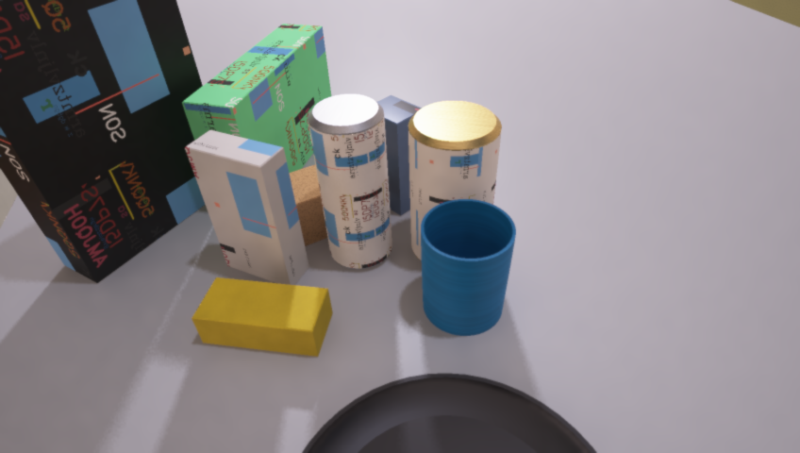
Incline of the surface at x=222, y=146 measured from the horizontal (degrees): 0
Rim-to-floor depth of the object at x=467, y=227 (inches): 2.9
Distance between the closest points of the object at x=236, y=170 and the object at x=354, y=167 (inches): 0.8
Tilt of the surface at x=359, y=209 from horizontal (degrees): 90
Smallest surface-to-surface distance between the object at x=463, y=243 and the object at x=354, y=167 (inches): 1.7
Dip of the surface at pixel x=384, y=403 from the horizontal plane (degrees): 32
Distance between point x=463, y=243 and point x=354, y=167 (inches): 4.0
